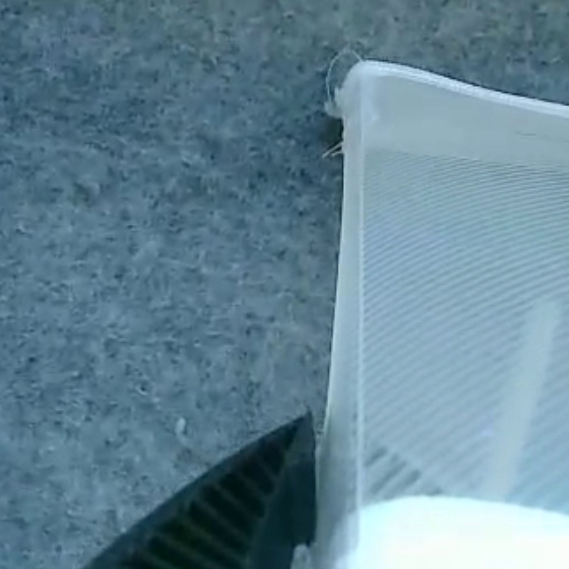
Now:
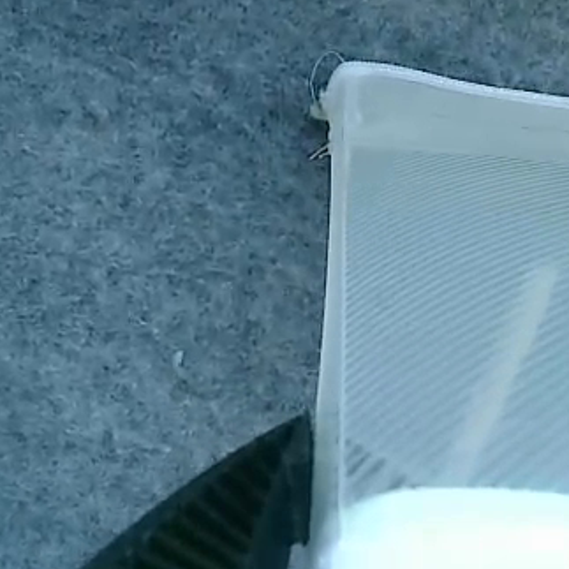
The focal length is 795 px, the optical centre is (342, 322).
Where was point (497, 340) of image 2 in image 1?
[507, 374]
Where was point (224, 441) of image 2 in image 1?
hidden
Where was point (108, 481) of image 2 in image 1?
hidden
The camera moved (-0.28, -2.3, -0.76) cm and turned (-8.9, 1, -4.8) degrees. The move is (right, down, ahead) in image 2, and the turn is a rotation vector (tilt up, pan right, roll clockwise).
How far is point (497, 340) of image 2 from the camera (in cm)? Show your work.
In image 1: (507, 374)
Lens distortion: small
With the camera's turn undone = (507, 374) rotated by (8.9, -1, 4.8) degrees = (493, 263)
Disparity in y = 263 - 340 = -77 px
Pixels from centre = 263 - 322 = -59 px
Depth = (focal length * move down - pixels from centre * move ahead) / disparity = (795 * (-2.3) - (-59) * (-0.76)) / (-77) = (-1828.5 - 44.84) / (-77) = -1873.34 / (-77) = 24.3 cm
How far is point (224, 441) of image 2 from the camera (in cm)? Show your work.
In image 1: hidden, so can't triangulate
Depth by eye ≈ 26.9 cm
